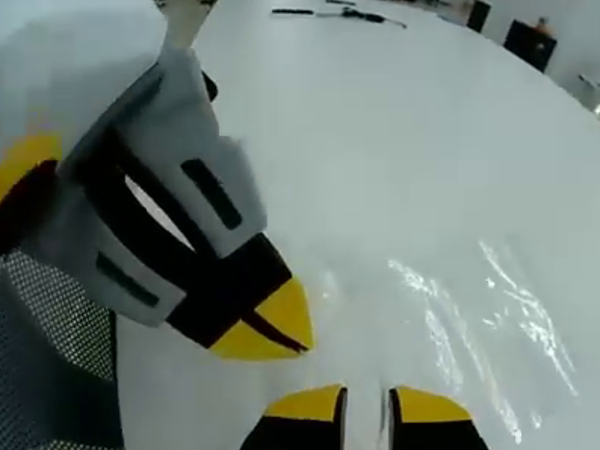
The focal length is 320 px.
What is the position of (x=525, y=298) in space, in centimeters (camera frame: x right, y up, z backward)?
(18.8, -6.4, -21.4)

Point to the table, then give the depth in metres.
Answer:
[380, 103], 0.413 metres

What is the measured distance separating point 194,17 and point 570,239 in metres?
4.376

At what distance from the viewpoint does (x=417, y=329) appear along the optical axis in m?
0.197

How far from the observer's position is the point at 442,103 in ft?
1.464

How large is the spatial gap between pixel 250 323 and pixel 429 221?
0.646 ft

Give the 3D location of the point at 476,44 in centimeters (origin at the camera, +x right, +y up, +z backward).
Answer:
(61.5, 68.5, -90.1)

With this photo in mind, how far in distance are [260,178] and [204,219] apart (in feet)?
0.611

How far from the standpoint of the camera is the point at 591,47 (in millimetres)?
1238

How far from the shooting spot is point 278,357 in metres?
0.149

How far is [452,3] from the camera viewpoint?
3.490 meters

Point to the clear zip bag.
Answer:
[485, 314]

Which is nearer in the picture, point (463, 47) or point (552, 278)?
point (552, 278)

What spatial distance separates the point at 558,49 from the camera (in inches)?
57.14

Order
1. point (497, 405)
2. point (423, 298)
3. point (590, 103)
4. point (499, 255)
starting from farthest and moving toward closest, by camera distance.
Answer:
1. point (590, 103)
2. point (499, 255)
3. point (423, 298)
4. point (497, 405)

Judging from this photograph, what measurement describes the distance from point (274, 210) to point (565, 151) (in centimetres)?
53.7

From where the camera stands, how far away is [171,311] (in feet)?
0.401

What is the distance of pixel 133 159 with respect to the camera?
3.33 inches

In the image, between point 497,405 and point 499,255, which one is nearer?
point 497,405
